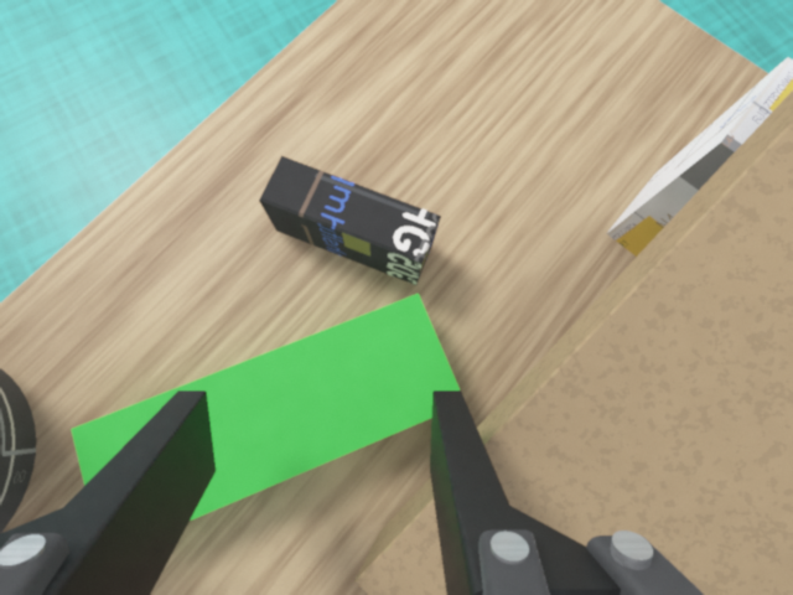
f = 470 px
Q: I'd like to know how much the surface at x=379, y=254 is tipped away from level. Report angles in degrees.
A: 90 degrees
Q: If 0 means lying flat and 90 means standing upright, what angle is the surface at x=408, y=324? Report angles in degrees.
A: 0 degrees
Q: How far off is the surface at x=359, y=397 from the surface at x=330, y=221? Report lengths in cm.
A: 5.0 cm
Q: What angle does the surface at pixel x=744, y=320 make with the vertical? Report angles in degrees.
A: 65 degrees
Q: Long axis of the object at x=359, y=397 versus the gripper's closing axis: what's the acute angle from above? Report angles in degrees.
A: 22 degrees
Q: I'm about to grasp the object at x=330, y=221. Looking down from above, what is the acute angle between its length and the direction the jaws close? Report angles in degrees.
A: 22 degrees
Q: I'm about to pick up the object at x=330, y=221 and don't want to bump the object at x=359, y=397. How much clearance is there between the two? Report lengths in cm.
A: 0.7 cm
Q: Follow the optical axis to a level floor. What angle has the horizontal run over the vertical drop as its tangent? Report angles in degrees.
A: 14 degrees
